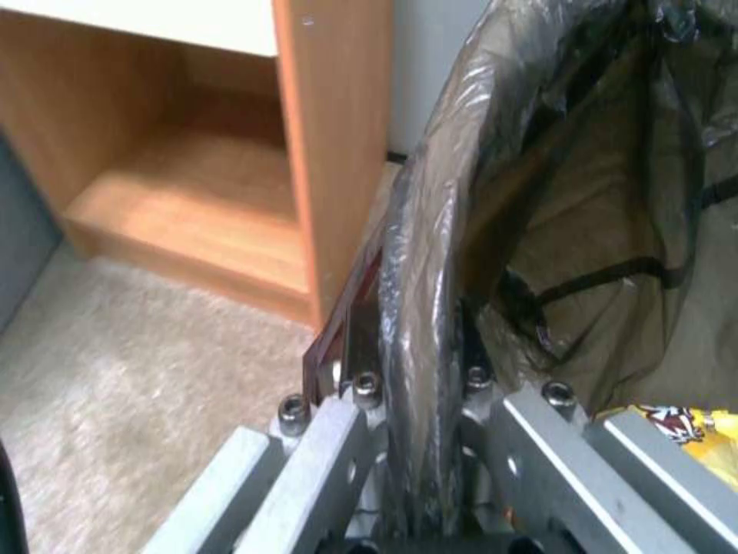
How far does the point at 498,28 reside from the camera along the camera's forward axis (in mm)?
123

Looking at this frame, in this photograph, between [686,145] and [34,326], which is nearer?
[686,145]

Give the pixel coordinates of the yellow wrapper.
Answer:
(692, 430)

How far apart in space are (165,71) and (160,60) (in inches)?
0.58

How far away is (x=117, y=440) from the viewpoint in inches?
16.66

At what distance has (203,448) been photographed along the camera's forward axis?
0.420 metres

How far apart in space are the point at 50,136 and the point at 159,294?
0.192 m

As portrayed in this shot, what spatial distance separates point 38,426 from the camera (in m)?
0.429

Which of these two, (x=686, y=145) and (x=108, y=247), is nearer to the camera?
(x=686, y=145)

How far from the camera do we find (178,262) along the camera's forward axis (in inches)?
19.76

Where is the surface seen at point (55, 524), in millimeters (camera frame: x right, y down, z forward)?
(-312, 181, 379)

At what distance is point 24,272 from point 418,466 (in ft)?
2.074

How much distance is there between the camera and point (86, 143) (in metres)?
0.520

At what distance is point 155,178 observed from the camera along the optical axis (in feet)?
1.801

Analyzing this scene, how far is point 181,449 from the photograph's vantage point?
1.375ft

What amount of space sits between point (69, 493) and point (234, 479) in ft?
1.459

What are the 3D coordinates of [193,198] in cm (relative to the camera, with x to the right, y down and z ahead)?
(-24.5, -8.6, 53.0)

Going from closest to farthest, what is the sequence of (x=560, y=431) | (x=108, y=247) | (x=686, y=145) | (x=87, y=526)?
(x=560, y=431), (x=686, y=145), (x=87, y=526), (x=108, y=247)
